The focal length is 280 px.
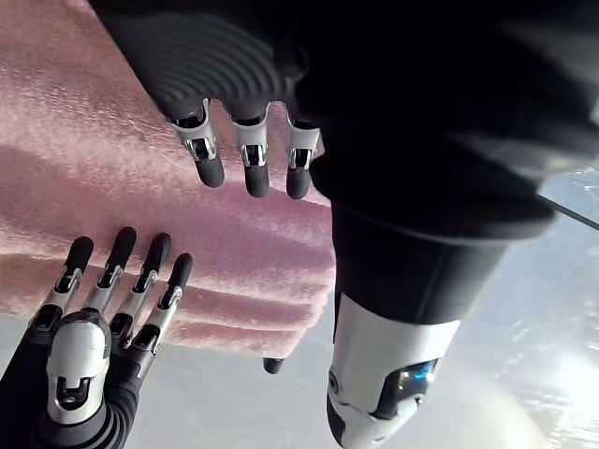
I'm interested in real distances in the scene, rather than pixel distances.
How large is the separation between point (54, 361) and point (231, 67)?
12.4 cm

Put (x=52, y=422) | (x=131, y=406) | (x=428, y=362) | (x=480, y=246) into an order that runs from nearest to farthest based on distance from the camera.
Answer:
(x=480, y=246), (x=428, y=362), (x=52, y=422), (x=131, y=406)

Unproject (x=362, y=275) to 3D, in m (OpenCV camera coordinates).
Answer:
(0.013, 0.010, 0.066)

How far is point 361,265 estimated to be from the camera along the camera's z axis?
0.215 feet

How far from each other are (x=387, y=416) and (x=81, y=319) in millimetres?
115

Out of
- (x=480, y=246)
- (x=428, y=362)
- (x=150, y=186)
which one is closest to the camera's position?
(x=480, y=246)

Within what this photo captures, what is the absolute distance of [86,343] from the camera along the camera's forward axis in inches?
4.26

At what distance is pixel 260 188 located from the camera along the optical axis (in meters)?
0.19

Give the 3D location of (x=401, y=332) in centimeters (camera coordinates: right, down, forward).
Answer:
(2.3, 2.5, 6.9)

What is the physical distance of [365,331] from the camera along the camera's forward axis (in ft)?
0.24

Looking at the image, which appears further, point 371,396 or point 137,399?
point 137,399

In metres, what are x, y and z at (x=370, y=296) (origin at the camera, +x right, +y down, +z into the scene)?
(0.015, 0.016, 0.068)

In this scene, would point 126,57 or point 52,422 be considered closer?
point 126,57

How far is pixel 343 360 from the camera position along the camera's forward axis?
85mm

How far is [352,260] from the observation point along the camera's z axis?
0.219 feet

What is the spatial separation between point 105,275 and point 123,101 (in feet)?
0.37

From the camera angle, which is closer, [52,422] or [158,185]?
[52,422]

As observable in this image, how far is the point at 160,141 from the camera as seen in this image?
0.18 meters

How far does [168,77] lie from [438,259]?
3.00 inches

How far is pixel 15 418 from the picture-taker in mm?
118

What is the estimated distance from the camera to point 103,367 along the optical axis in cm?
11.5

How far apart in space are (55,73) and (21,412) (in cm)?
17.2

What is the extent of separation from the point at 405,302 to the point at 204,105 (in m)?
0.12
